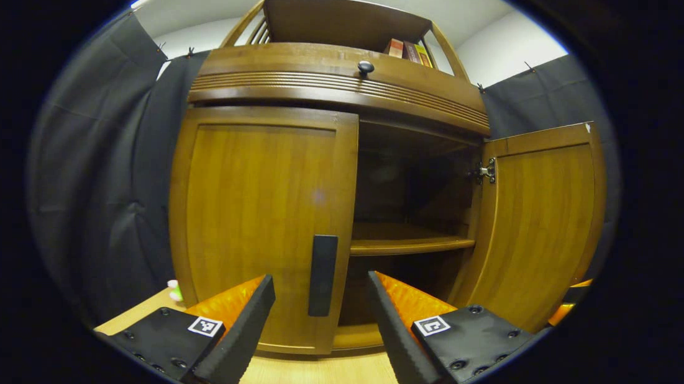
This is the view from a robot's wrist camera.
Question: how far past the spot at (435,87) is the spot at (346,331), depth-wise
Measure in cm. Reply in plain English.
Answer: The range offset of the spot at (346,331) beyond the spot at (435,87) is 7.2 centimeters.

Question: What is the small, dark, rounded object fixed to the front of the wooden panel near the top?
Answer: A drawer knob

Question: Are the camera and the point seen at (410,244) separated by more than 20 centimeters? True or false?
Answer: True.

Question: What depth would a depth sensor at the camera report for the spot at (377,46) in cm? Reply in plain English.
Answer: The camera depth at the spot at (377,46) is 57.5 centimeters.

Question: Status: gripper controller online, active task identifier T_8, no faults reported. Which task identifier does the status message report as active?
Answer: T_8

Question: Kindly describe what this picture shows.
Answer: A gripper with orange and black fingers faces a brown wooden cabinet whose right door stands open, with dark fabric hanging on either side.

Question: How far does the camera sit from the spot at (205,105) in cm? Reply in plain English.
Answer: The distance between the lens and the spot at (205,105) is 22.9 centimeters.

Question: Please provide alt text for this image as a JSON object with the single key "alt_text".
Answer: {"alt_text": "Fisheye view of a wooden cabinet with one door open, seen between two orange and black gripper fingers."}

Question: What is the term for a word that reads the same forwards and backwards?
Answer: Such a word is called a palindrome.

